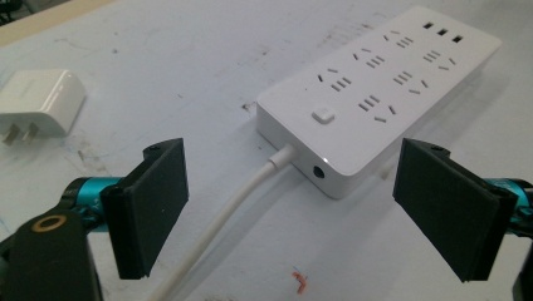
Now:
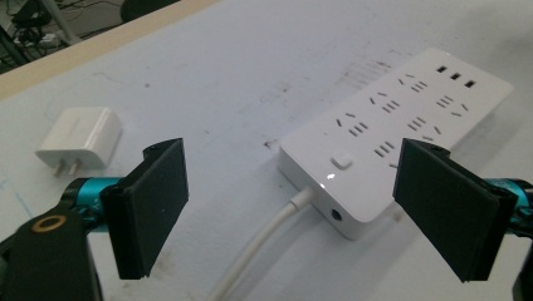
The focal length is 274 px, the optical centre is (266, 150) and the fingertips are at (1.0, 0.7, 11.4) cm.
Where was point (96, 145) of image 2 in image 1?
[54, 109]
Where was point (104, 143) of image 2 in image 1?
[64, 108]
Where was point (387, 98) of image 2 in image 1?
[372, 54]
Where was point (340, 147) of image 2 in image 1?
[321, 102]
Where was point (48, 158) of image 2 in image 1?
out of view
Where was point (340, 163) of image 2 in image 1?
[321, 118]
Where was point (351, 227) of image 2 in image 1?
[335, 186]
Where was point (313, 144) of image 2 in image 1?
[293, 100]
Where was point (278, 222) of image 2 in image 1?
[256, 182]
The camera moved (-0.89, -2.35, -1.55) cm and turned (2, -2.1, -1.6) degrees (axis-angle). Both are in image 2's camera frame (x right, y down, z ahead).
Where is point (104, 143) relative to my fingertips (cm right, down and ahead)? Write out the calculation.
Same point in image 1: (64, 108)
Lens distortion: small
With the camera's turn undone = (64, 108) rotated by (-2, 2.1, 1.6) degrees = (81, 113)
Disparity in y = 113 - 143 = -30 px
Pixels from centre = 113 - 150 = -37 px
Depth = (focal length * move down - pixels from centre * move ahead) / disparity = (274 * (-2.35) - (-37) * (-1.55)) / (-30) = (-643.9 - 57.35) / (-30) = -701.25 / (-30) = 23.4 cm
Right of the camera = (x - centre x) * depth / focal length = (104 - 266) * 23.4 / 274 = -13.8 cm
Down from the camera = (y - centre y) * depth / focal length = (143 - 150) * 23.4 / 274 = -0.6 cm
From the fingertips = (right, down, depth) - fingertips = (-13.8, -0.6, 23.4) - (1.0, 0.7, 11.4) = (-14.8, -1.3, 12.0) cm
Is that point where the fingertips would close? no
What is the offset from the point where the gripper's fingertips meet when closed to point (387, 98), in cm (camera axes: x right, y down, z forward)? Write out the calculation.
Same point in image 1: (372, 54)
Lens distortion: small
With the camera's turn undone = (372, 54) rotated by (-2, 2.1, 1.6) degrees = (385, 66)
Disparity in y = 66 - 98 = -32 px
Pixels from centre = 66 - 150 = -84 px
Depth = (focal length * move down - pixels from centre * move ahead) / disparity = (274 * (-2.35) - (-84) * (-1.55)) / (-32) = (-643.9 - 130.2) / (-32) = -774.1 / (-32) = 24.2 cm
Right of the camera: about 10.8 cm
Down from the camera: about -4.7 cm
From the fingertips = (right, down, depth) - fingertips = (10.8, -4.7, 24.2) - (1.0, 0.7, 11.4) = (9.8, -5.4, 12.8) cm
Is that point where the fingertips would close? no
